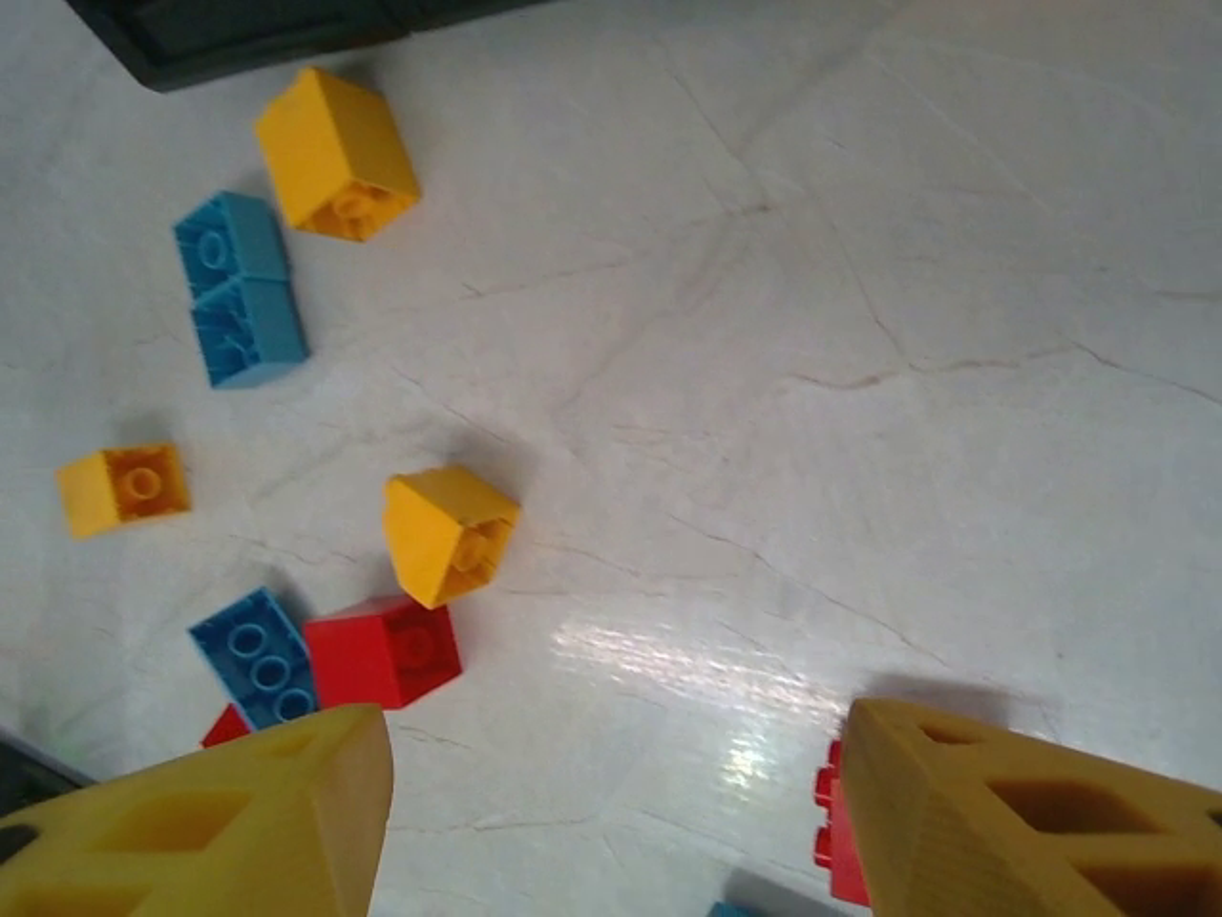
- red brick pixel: (382, 654)
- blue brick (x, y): (254, 654)
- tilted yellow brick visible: yes
